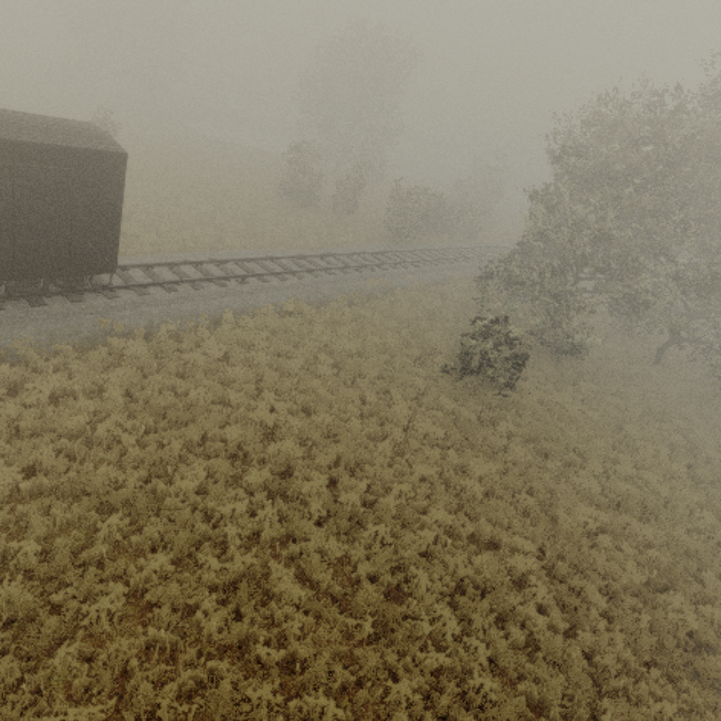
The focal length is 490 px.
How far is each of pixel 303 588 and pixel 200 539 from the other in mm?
2209

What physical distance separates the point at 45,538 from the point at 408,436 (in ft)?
29.9

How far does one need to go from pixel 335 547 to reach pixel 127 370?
7203 millimetres

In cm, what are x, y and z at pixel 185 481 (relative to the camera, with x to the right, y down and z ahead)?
(-370, 252, 1073)

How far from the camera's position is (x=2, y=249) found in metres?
12.3

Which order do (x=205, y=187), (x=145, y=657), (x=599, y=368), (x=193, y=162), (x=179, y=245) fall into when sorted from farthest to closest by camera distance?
1. (x=193, y=162)
2. (x=205, y=187)
3. (x=599, y=368)
4. (x=179, y=245)
5. (x=145, y=657)

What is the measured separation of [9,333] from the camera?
13.1 m

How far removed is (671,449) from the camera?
757 inches

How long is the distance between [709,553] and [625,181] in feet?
41.5

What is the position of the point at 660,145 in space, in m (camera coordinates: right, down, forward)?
(11.38, -8.17, 17.64)

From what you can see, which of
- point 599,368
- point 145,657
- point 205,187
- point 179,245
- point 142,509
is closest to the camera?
point 145,657

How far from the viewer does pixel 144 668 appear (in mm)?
7722

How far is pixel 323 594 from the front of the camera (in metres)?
9.99

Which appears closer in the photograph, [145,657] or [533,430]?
[145,657]

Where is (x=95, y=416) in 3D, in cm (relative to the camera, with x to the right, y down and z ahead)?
(-648, 130, 1225)

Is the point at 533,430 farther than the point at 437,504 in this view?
Yes

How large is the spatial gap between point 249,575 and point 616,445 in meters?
13.9

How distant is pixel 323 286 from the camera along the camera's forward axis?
22.3 metres

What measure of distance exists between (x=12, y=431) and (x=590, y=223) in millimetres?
20854

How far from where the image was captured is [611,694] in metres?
9.94

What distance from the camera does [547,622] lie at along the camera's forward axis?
35.0 feet

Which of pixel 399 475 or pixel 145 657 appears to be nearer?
pixel 145 657
